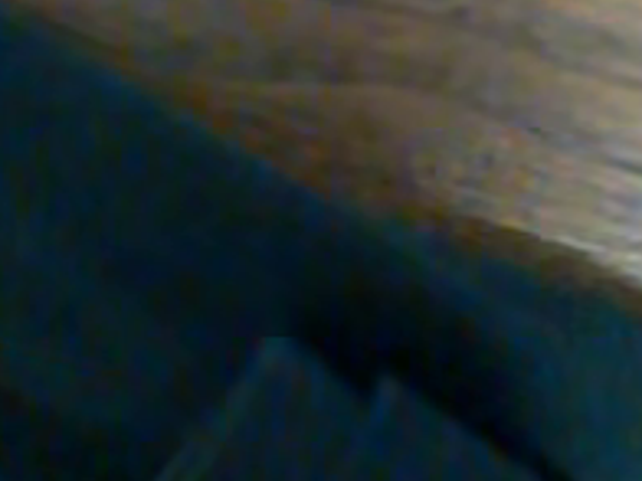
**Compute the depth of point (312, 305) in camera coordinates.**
9.5 centimeters.

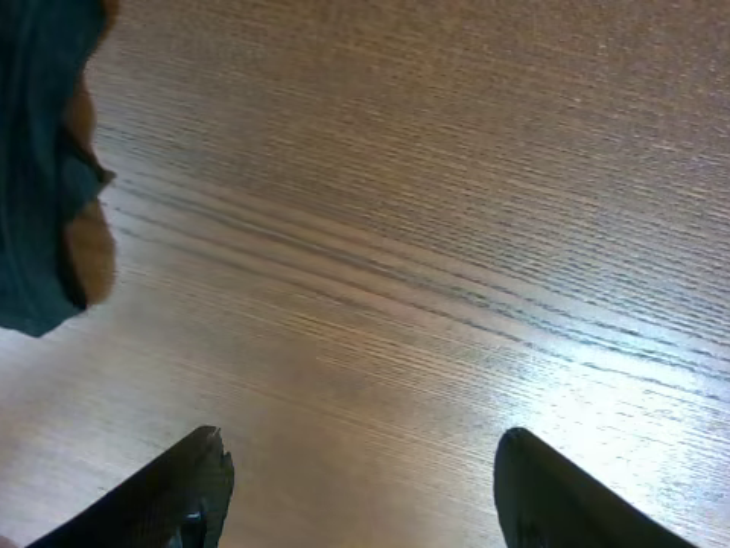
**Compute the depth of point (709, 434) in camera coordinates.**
21.8 centimeters.

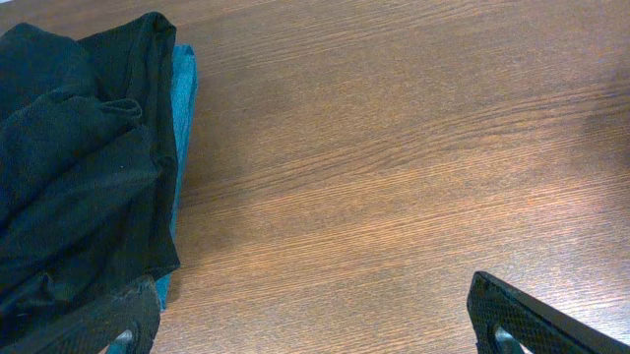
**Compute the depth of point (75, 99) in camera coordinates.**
22.6 centimeters.

